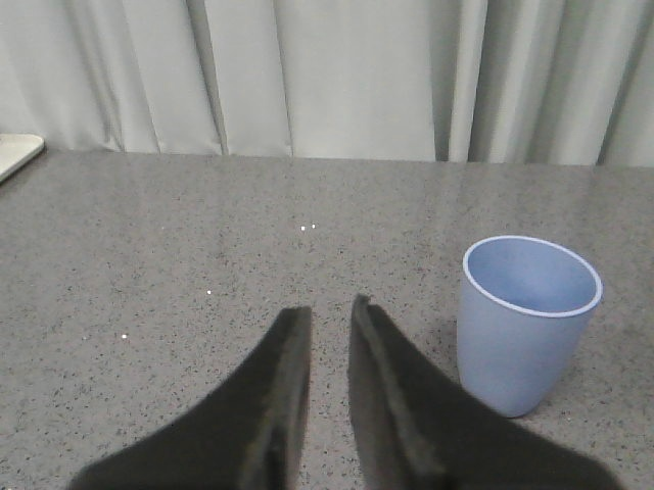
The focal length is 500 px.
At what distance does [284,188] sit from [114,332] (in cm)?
27.0

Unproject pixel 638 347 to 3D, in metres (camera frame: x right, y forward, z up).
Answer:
(0.241, 0.392, -0.097)

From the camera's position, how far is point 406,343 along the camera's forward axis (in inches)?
3.84

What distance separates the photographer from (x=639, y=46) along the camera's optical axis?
630 mm

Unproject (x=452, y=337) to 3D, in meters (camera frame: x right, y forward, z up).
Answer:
(0.099, 0.400, -0.092)

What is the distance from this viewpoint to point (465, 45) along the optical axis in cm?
60.8

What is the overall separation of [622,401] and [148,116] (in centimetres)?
60.2

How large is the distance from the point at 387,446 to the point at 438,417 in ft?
0.04

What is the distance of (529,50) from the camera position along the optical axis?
2.008 ft

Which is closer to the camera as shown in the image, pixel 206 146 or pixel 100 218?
pixel 100 218

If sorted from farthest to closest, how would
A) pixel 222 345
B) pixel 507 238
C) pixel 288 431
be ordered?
pixel 222 345 > pixel 507 238 > pixel 288 431

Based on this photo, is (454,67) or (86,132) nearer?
(454,67)

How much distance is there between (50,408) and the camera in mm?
342

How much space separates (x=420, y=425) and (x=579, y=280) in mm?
281

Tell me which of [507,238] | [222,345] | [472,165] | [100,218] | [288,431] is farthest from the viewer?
[472,165]

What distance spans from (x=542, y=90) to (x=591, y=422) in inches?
17.88

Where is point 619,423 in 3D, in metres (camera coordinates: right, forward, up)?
(0.193, 0.334, -0.133)

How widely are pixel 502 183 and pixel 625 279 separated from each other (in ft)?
0.65

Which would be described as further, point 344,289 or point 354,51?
point 354,51

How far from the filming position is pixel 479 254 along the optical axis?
32.7 centimetres

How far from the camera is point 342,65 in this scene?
2.050 feet

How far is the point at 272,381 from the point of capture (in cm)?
8.2

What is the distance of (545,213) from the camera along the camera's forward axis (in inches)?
22.19
